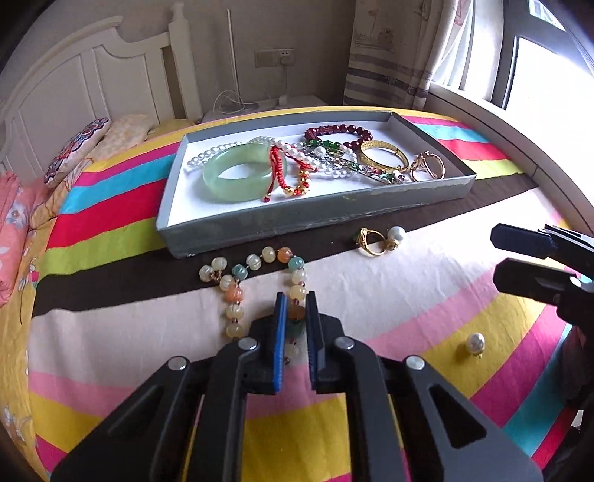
need distance the spot at pixel (241, 167) to the spot at pixel (280, 329)
A) 6 cm B) 11 cm C) 18 cm D) 31 cm
Answer: C
need distance the spot at pixel (238, 109) to the spot at pixel (127, 185)
A) 44 cm B) 72 cm
Answer: B
need distance the spot at pixel (346, 185) to the spot at pixel (144, 204)
A) 37 cm B) 67 cm C) 20 cm D) 11 cm
Answer: C
is the spot at pixel (144, 204) behind the spot at pixel (280, 329) depth-wise
A) Yes B) No
Answer: A
What depth would a depth sensor at the camera report for the spot at pixel (127, 185)?
A) 150 cm B) 43 cm C) 23 cm D) 80 cm
Answer: C
